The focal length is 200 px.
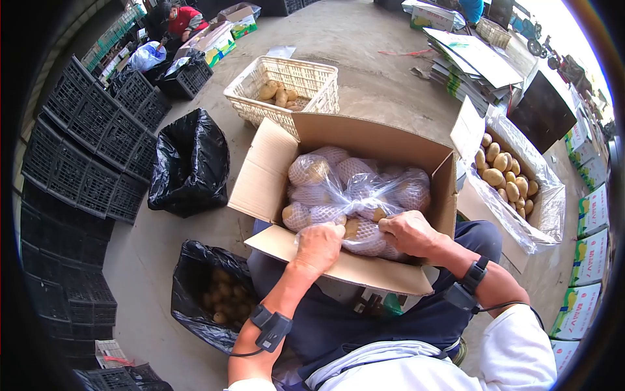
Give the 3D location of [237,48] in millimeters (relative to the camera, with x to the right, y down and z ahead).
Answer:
(-695, -1232, 1340)

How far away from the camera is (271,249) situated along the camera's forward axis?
0.410 metres

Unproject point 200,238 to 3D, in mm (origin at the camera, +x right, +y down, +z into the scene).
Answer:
(-605, 260, 899)

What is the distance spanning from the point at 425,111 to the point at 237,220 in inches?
46.38

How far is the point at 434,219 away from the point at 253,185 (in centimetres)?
47.8

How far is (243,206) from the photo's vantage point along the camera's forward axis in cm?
47.4

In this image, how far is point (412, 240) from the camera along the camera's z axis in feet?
1.099

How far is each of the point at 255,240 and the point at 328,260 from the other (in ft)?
0.578

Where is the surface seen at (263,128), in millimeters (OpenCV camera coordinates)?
(-147, -167, 526)

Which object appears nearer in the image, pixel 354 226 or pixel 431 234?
pixel 431 234

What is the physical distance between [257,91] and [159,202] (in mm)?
788

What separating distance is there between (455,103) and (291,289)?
4.310ft

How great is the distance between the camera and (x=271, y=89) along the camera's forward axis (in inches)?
37.33

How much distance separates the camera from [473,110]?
1.715ft

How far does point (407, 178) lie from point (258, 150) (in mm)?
399

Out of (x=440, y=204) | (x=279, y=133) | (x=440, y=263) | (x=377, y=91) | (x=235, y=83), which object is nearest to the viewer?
(x=440, y=263)

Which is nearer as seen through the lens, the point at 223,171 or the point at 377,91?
the point at 223,171

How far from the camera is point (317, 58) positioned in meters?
1.179

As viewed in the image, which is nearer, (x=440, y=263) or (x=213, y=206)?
(x=440, y=263)

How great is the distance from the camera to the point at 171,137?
84.7 cm

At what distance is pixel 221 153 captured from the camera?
0.940m

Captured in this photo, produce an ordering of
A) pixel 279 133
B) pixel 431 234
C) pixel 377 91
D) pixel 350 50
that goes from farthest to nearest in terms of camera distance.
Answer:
pixel 350 50 > pixel 377 91 > pixel 279 133 > pixel 431 234

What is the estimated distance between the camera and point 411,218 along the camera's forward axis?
0.360m
